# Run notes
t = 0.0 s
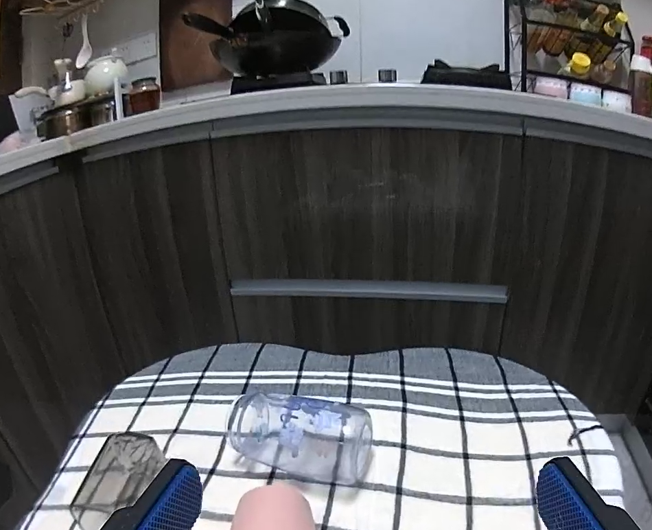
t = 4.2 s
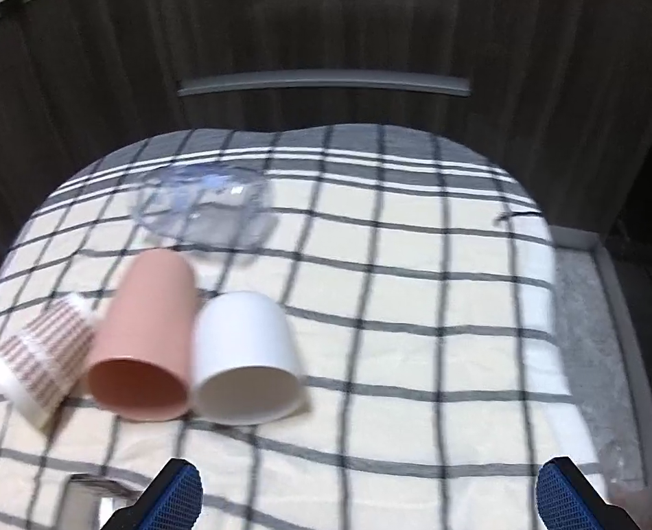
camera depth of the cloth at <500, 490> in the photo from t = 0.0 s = 0.31 metres.
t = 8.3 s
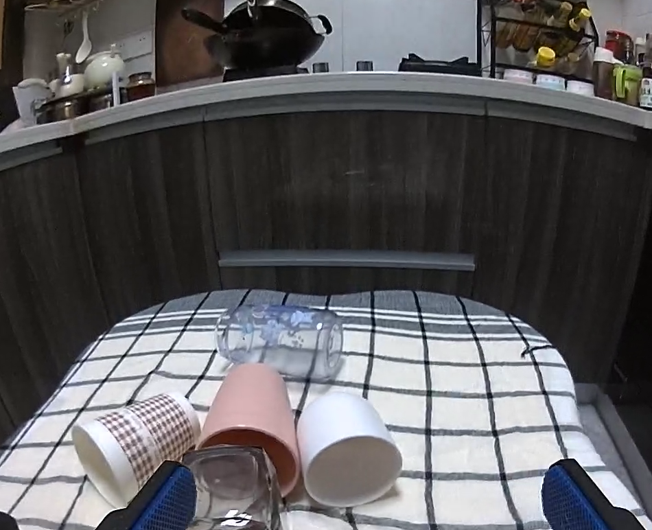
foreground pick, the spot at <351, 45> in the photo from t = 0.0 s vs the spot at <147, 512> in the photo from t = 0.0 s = The spot at <147, 512> in the photo from t = 0.0 s.
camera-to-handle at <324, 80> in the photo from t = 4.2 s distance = 0.77 metres.
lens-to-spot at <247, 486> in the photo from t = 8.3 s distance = 0.18 metres.
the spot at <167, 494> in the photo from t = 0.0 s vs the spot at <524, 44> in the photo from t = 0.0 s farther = The spot at <524, 44> in the photo from t = 0.0 s.
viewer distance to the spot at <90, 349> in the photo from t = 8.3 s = 0.50 metres.
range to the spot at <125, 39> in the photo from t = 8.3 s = 1.32 metres.
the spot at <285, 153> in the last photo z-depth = 0.88 metres.
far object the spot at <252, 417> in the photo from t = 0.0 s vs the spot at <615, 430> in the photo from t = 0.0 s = The spot at <615, 430> in the photo from t = 0.0 s.
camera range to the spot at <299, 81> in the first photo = 0.94 metres.
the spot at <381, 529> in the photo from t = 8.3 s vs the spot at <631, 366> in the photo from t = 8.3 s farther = The spot at <631, 366> in the photo from t = 8.3 s.
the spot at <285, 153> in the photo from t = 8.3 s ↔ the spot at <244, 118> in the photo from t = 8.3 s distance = 0.12 metres.
